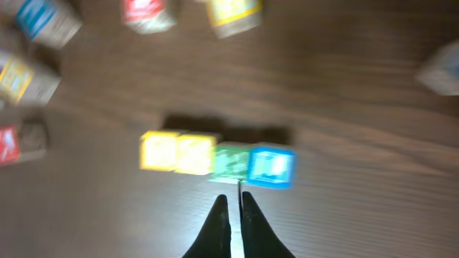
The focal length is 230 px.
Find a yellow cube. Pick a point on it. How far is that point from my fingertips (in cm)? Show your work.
Where the fingertips would meet: at (226, 213), depth ~ 9.5 cm
Yellow cube: at (158, 142), depth ~ 19.3 cm
Ahead = object depth - fingertip depth = 19.3 - 9.5 = 9.8 cm
Right of the fingertips ~ -5.6 cm
Down from the fingertips ~ -2.3 cm
Straight-line distance = sqrt(ahead**2 + right**2 + down**2) = sqrt(9.8**2 + (-5.6)**2 + (-2.3)**2) = 11.5 cm
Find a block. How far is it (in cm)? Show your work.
Location: (273, 160)
Opposite edges: (269, 187), (274, 147)
Span in pixels = sqrt((274 - 269)**2 + (187 - 147)**2) = 40 px
Physical span ~ 3.1 cm
Distance from the camera = focal length * physical span / span in pixels = 230 * 3.1 / 40 = 17.8 cm
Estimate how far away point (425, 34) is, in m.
0.184
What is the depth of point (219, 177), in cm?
18.6
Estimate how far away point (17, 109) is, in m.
0.249
